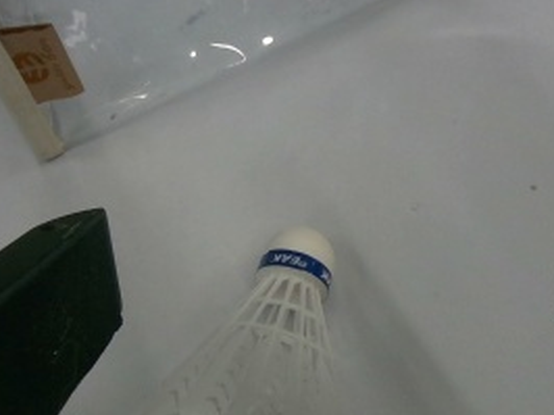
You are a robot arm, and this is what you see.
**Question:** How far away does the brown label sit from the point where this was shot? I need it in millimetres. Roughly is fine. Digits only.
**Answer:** 157

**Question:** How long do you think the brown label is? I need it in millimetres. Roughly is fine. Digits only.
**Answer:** 29

